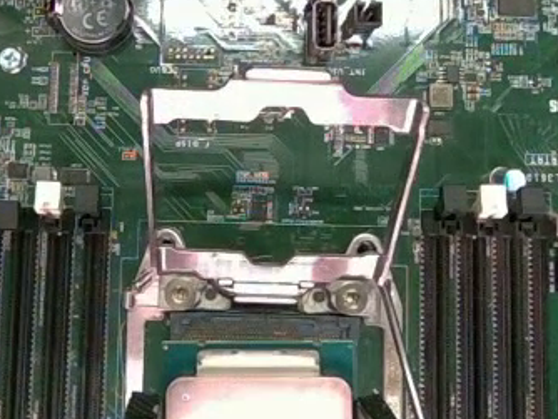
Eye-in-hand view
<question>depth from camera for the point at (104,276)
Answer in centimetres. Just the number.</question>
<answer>18.2</answer>
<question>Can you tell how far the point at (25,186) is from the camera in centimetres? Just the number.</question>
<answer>18.3</answer>
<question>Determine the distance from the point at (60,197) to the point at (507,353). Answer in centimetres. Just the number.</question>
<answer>12.6</answer>
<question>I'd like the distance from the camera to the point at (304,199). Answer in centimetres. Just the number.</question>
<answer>18.9</answer>
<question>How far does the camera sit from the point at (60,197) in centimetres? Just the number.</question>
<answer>16.7</answer>
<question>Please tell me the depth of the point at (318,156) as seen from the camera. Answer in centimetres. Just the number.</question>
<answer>18.9</answer>
